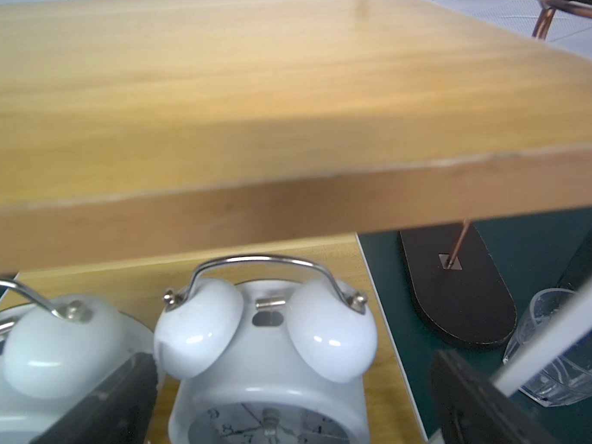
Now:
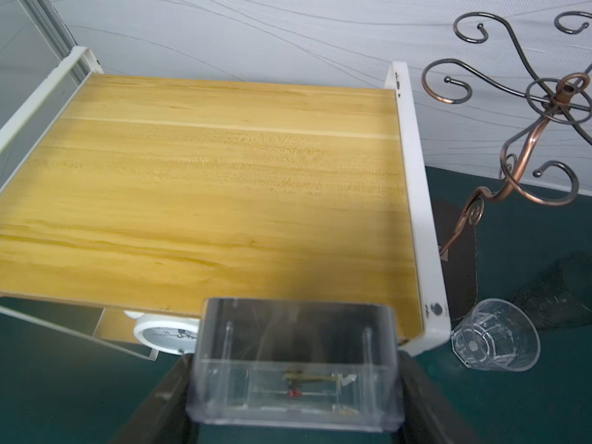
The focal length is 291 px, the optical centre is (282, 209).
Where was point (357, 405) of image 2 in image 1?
moved
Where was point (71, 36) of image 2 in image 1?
out of view
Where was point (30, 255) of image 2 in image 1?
out of view
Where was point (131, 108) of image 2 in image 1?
out of view
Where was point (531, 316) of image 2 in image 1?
hidden
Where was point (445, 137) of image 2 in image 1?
hidden
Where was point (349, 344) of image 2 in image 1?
moved
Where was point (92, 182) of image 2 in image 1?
out of view
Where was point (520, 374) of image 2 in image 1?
out of view
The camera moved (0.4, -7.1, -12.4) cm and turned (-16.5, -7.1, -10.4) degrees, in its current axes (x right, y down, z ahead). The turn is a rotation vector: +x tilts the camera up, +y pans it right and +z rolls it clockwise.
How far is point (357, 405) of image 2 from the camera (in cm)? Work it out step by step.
Same point in image 1: it moved, so can't triangulate
Estimated depth ~ 7.2 cm
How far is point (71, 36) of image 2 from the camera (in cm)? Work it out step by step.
Same point in image 1: out of view, so can't triangulate
Estimated depth ~ 59.5 cm
